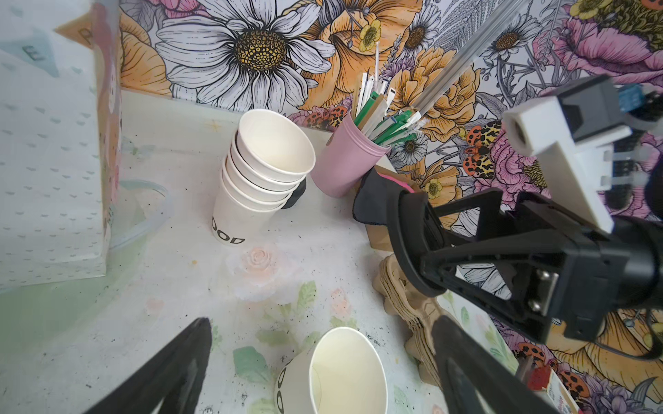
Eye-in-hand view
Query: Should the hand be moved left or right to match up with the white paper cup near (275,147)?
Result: left
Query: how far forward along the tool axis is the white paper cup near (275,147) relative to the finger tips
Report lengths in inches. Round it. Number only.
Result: 8
